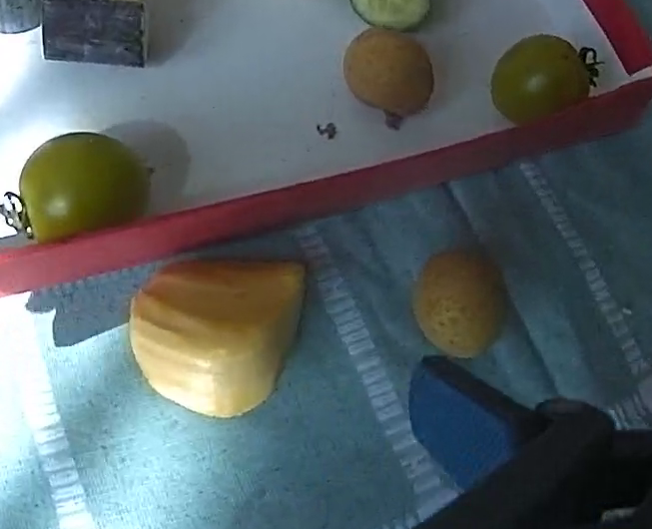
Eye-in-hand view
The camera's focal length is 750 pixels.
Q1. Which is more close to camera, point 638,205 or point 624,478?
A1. Point 624,478.

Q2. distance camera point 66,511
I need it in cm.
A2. 17.6 centimeters.

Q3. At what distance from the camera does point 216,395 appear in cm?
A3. 18.5 centimeters.

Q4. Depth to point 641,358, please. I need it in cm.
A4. 23.6 centimeters.

